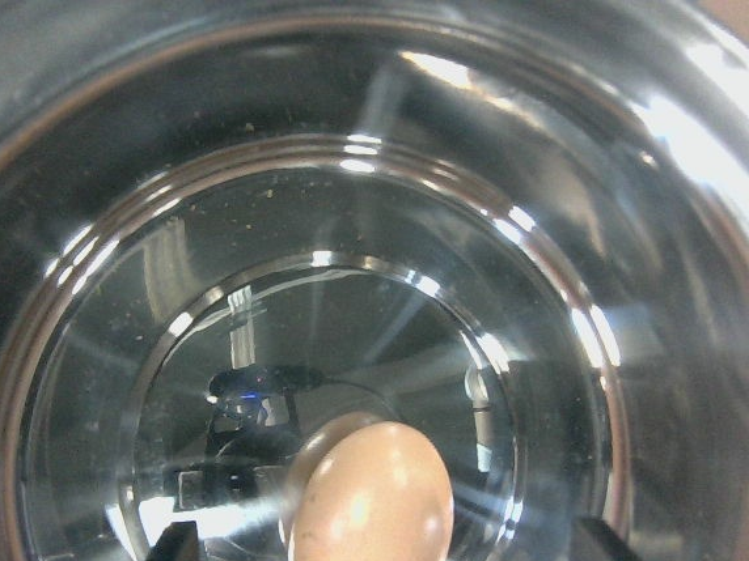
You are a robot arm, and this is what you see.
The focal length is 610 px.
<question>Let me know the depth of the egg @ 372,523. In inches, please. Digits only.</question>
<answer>6.4</answer>
